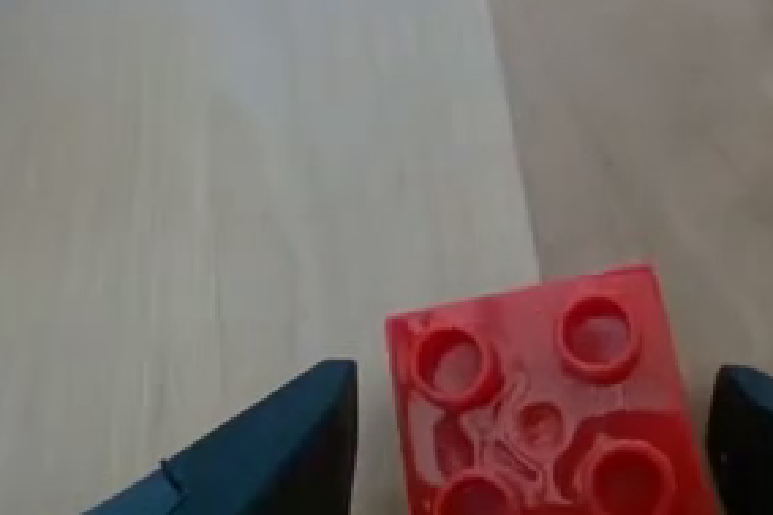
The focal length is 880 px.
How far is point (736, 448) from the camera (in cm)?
9.8
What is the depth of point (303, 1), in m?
0.136
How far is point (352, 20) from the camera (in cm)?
13.3
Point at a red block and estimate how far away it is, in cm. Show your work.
Position in the image: (556, 489)
Endpoints: (403, 454), (684, 407)
Size in pixels = sqrt((684 - 403)^2 + (454 - 407)^2) = 285 px
Real size: about 3.1 cm
Distance = focal length * real size / size in pixels = 880 * 3.1 / 285 = 9.6 cm
